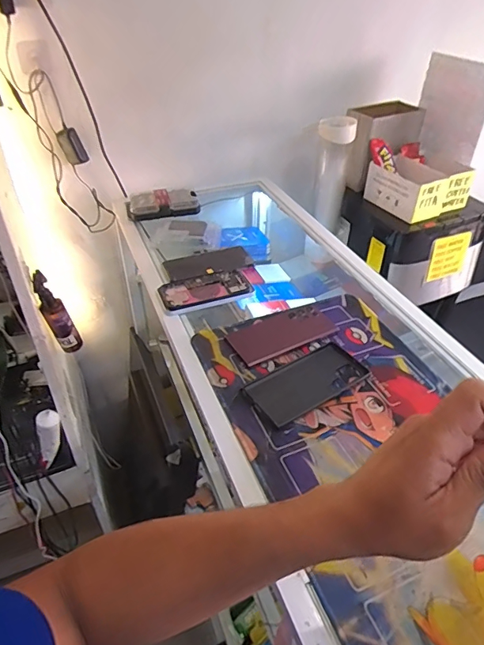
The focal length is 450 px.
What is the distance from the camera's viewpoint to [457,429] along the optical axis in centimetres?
25.3

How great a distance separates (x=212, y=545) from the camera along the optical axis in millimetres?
327

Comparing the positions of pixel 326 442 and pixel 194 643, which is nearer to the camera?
pixel 326 442

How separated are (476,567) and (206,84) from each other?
1.072m

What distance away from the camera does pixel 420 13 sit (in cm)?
114.2

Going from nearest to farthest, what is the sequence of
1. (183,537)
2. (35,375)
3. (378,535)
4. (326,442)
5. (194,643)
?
(378,535) → (183,537) → (326,442) → (35,375) → (194,643)

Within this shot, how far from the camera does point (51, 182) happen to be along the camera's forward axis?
86.4 cm

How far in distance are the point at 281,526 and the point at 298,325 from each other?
1.316ft

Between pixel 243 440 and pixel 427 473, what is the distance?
0.307 meters

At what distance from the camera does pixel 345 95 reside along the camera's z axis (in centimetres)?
115.5

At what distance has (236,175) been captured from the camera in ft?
3.934

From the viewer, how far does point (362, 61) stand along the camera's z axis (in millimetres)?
1119

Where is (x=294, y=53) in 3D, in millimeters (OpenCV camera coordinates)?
(127, -649, 1080)

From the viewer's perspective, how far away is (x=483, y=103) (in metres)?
1.036

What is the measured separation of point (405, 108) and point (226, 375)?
93.8 centimetres

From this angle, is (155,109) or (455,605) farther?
(155,109)

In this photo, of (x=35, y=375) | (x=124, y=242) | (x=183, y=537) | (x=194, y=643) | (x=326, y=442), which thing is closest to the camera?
(x=183, y=537)

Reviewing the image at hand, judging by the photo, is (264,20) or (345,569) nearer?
(345,569)

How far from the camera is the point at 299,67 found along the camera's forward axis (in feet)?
3.618

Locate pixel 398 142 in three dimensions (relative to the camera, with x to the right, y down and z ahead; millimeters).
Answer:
(396, -453, 1130)

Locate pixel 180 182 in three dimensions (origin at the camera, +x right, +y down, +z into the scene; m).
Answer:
(-0.158, -0.362, 1.155)

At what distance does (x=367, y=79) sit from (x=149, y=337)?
879 millimetres

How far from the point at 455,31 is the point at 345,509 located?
136.0cm
